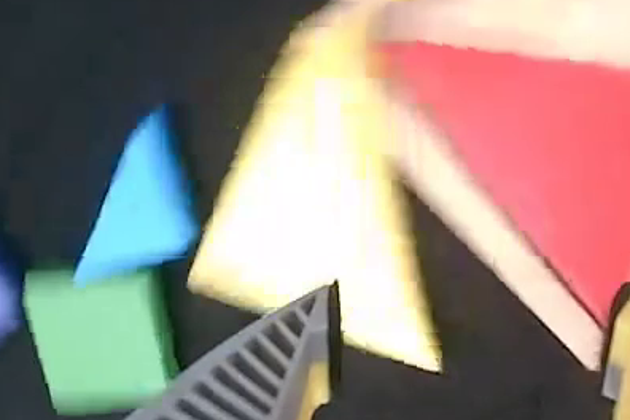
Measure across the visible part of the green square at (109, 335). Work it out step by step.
Actual size ≈ 3.6 cm
Edges: (35, 347), (170, 327)
Apparent size = √((170 − 35)² + (347 − 327)²) = 136 px
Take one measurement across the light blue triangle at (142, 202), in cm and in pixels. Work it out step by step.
Actual size ≈ 2.4 cm
Edges: (108, 189), (198, 224)
Apparent size = √((198 − 108)² + (224 − 189)²) = 97 px
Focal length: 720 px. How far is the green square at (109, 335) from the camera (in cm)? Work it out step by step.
Depth = focal length × actual size ÷ apparent size = 720 × 3.6 ÷ 136 = 19.1 cm
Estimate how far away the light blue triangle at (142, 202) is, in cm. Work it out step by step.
Depth = focal length × actual size ÷ apparent size = 720 × 2.4 ÷ 97 = 17.8 cm
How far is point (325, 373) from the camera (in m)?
0.111
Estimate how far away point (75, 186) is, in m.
0.187
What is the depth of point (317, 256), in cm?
18.3
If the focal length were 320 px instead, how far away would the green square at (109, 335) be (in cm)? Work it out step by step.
Depth = focal length × actual size ÷ apparent size = 320 × 3.6 ÷ 136 = 8.5 cm
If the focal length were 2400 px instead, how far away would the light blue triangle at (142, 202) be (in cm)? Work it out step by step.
Depth = focal length × actual size ÷ apparent size = 2400 × 2.4 ÷ 97 = 59.4 cm
